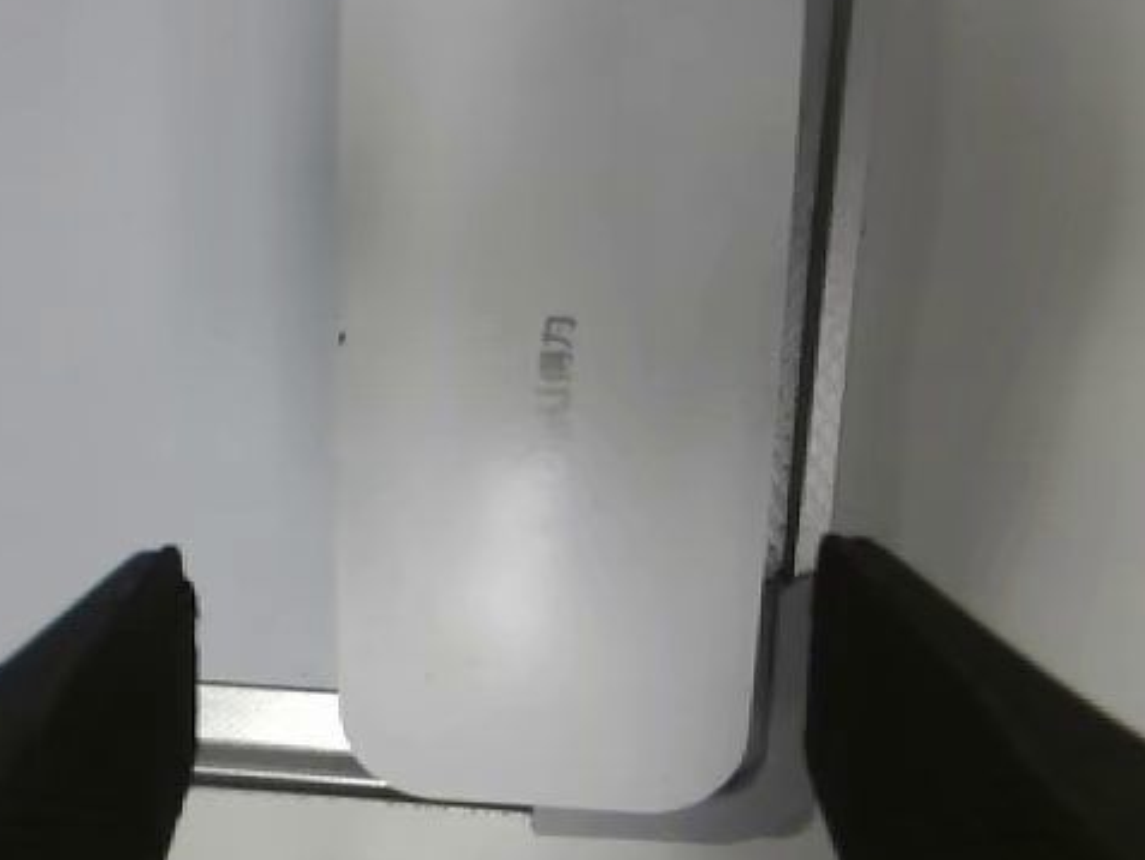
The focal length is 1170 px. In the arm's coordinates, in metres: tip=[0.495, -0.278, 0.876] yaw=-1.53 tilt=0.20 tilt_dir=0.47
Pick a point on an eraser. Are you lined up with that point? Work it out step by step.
Eraser: pixel (562, 327)
Going straight down, the gripper lands at: (520, 460)
Offset right in the picture ~ 0.006 m
Offset up in the picture ~ 0.020 m
Picture right, in the arm's axes = (cos(yaw), sin(yaw)) = (cos(-1.53), sin(-1.53)) = (0.041, -0.999)
Picture up, in the arm's axes = (-sin(yaw), cos(yaw)) = (0.999, 0.041)
Move = offset right * picture right + offset up * picture up = 0.006 * (0.041, -0.999) + 0.020 * (0.999, 0.041) = (0.020, -0.005) m
Goal = tip + move = (0.495, -0.278) + (0.020, -0.005) = (0.515, -0.283) m
Length of the move = sqrt(0.020**2 + (-0.005)**2) = 0.021 m
Lined up (within 0.02 m)? 0.021 >= 0.02, so no
